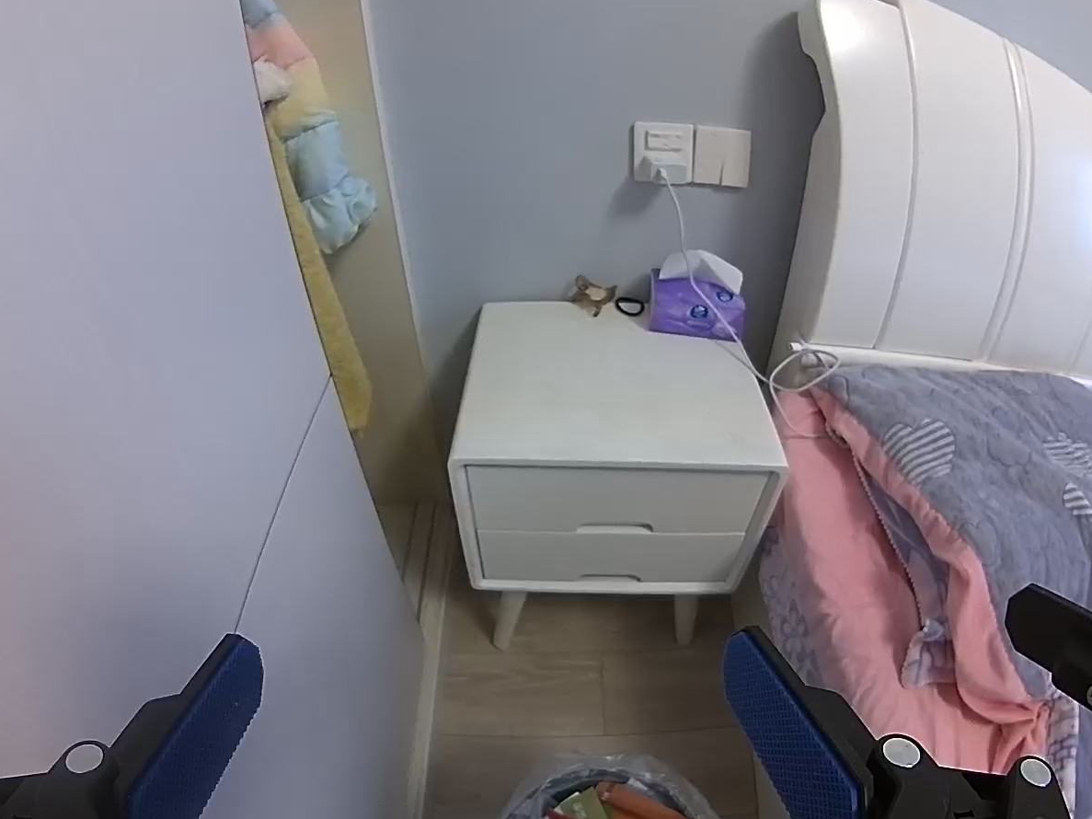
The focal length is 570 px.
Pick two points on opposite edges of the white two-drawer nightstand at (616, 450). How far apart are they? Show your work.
Physical size ≈ 41.1 cm
Edge pixels: (612, 312), (621, 595)
Size in the image = √((621 − 612)² + (595 − 312)²) = 283 px
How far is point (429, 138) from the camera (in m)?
0.667
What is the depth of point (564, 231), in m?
0.765
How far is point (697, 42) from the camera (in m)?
0.536
